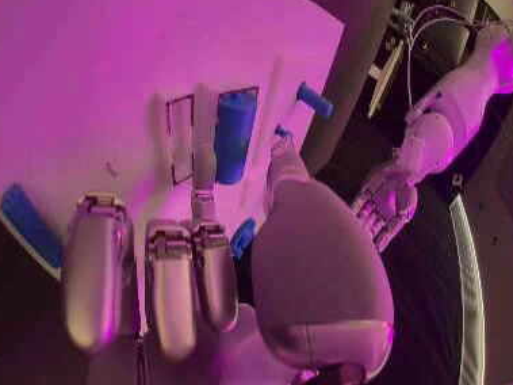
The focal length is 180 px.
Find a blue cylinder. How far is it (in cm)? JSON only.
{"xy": [237, 110], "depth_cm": 11.8}
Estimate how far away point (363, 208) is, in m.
0.31
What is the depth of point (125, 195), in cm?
12.0
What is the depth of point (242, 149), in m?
0.14
